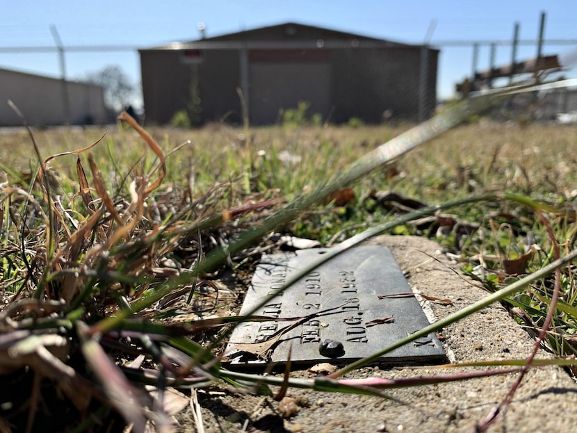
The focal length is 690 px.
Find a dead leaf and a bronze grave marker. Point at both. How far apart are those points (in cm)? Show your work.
Dead leaf: pixel (518, 263), depth ≈ 48.1 cm
Bronze grave marker: pixel (334, 308), depth ≈ 45.0 cm
Gap in the image plane ≈ 13.3 cm
Depth gap = 48.1 - 45.0 = 3.1 cm
Total distance = √(gap in the image plane² + depth gap²) = √(13.3² + 3.1²) = 13.7 cm
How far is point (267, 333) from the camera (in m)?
0.438
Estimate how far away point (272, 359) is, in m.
0.425
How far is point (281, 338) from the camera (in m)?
0.436
